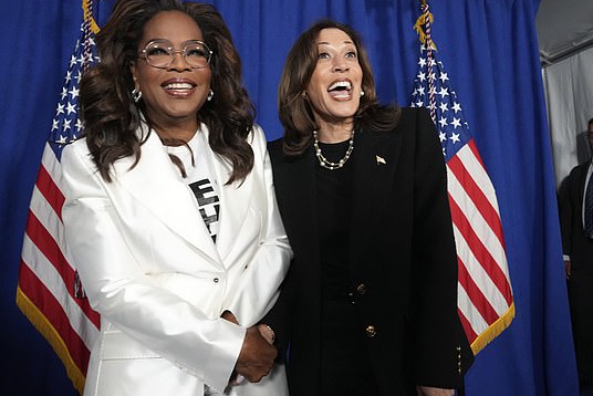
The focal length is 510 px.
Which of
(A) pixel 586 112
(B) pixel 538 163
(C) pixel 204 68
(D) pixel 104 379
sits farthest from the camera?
(A) pixel 586 112

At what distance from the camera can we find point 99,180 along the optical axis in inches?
47.0

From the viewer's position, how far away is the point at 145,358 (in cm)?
115

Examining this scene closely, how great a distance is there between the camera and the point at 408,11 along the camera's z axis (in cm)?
342

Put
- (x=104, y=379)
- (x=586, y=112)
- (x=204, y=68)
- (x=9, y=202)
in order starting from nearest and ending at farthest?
(x=104, y=379)
(x=204, y=68)
(x=9, y=202)
(x=586, y=112)

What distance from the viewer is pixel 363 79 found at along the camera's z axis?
5.35ft

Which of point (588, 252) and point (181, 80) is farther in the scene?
point (588, 252)

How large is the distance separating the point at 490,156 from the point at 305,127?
2171mm

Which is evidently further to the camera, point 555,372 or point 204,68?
point 555,372

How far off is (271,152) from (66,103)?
1673 mm

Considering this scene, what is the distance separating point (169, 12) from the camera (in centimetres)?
135

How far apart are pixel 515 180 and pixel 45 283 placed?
2.91m

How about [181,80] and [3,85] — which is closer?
[181,80]

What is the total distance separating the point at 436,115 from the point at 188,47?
197cm

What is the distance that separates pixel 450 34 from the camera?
11.4ft

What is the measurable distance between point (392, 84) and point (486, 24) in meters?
0.82

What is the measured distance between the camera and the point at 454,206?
298cm

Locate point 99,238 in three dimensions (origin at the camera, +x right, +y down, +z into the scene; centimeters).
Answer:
(-44, 9, 115)

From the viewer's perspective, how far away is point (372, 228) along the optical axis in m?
1.32

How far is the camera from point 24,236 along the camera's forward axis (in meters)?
2.63

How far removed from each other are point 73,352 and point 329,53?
1.98 m

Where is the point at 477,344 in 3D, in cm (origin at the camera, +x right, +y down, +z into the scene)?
(104, 84, 293)

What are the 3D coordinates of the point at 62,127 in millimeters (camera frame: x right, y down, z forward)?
(-1211, -364, 2690)
